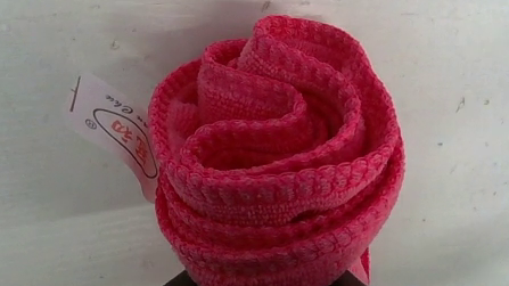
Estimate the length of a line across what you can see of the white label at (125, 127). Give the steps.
Real size ≈ 1.6 cm
Edges: (106, 149), (141, 112)
Apparent size = √((141 - 106)² + (149 - 112)²) = 51 px
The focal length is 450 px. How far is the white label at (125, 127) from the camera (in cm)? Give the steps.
Distance from the camera = focal length × real size / apparent size = 450 × 1.6 / 51 = 14.1 cm
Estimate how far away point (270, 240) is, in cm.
8.7
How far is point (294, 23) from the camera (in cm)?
12.3
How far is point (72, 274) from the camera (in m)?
0.160
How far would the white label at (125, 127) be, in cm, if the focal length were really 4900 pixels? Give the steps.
Distance from the camera = focal length × real size / apparent size = 4900 × 1.6 / 51 = 153.7 cm
